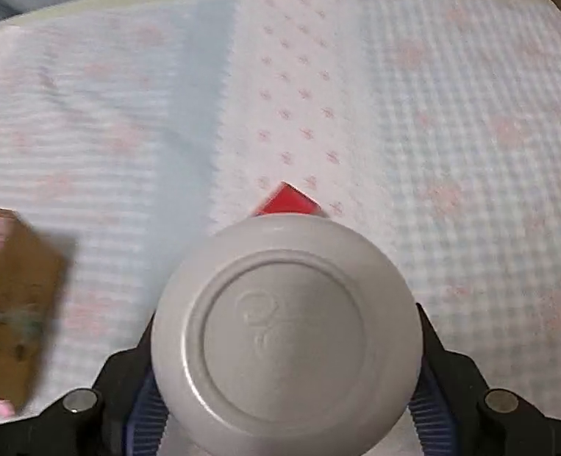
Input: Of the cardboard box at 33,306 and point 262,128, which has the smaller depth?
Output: The cardboard box at 33,306.
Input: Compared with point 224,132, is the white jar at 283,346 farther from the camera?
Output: Nope.
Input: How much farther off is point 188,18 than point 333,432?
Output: Approx. 0.521m.
